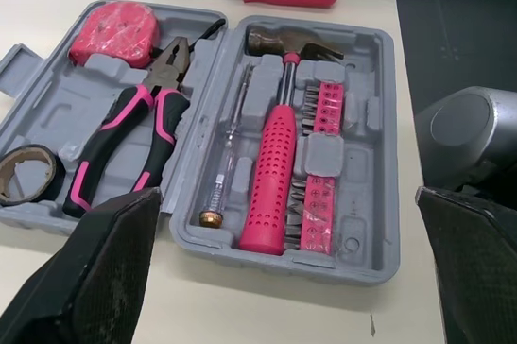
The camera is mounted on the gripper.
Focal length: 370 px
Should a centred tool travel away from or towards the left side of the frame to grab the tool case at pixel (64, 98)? towards
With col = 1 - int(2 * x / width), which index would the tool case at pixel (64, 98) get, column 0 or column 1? column 1
